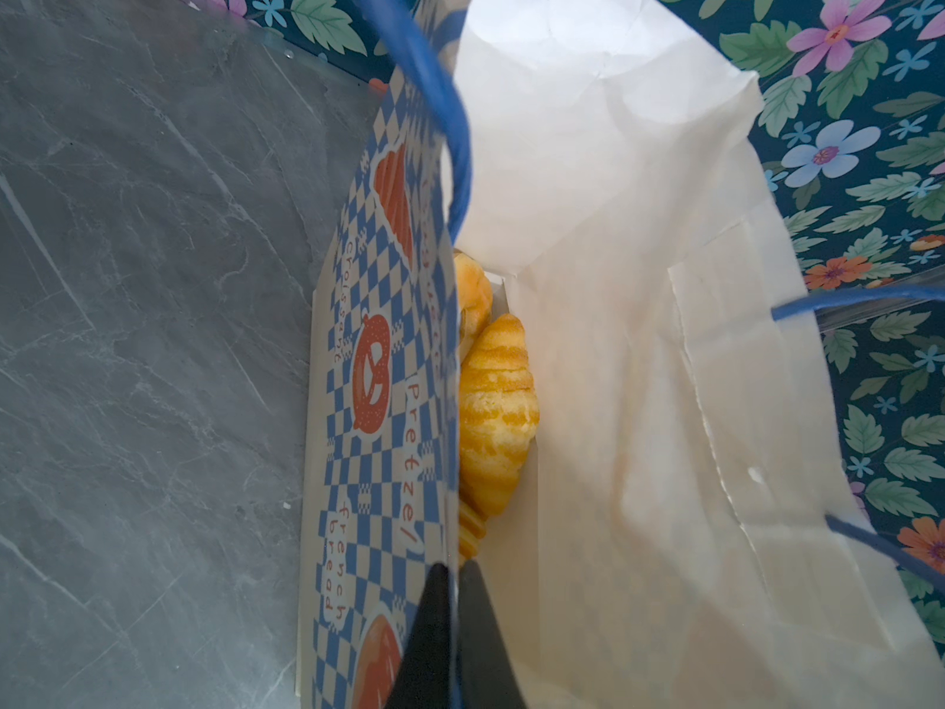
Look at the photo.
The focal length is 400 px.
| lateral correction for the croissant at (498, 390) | Right |
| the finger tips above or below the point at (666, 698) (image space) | Above |
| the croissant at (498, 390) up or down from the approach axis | Down |
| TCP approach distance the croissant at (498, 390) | 18 cm |
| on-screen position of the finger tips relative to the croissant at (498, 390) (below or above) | Below |
